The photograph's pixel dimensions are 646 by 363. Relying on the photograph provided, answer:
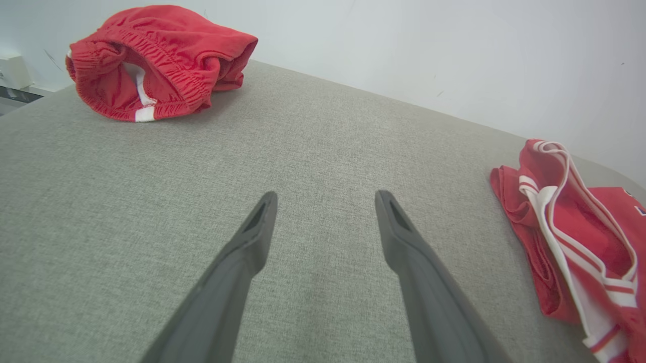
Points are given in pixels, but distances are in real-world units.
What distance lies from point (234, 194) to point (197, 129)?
90 mm

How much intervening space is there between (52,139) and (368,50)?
0.562 metres

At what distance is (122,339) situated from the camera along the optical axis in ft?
0.409

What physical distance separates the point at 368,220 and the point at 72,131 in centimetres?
26.9

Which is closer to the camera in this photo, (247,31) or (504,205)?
(504,205)

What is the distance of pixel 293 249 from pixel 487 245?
169mm

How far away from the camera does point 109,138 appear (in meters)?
0.204

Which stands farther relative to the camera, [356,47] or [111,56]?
[356,47]

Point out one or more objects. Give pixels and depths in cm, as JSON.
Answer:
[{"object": "jersey", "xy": [570, 242], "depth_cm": 18.3}, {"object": "shorts", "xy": [161, 56], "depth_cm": 19.7}]

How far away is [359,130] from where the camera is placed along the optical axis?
0.946 feet

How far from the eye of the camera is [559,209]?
215mm

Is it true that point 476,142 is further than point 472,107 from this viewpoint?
No

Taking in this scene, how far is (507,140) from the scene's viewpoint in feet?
1.339

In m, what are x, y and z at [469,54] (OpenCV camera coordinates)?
(0.333, -0.312, 0.539)

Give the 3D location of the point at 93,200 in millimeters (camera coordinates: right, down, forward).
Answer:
(-162, 7, 165)

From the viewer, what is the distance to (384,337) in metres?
0.151

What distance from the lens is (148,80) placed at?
0.228m

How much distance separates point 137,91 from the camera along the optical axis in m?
0.228
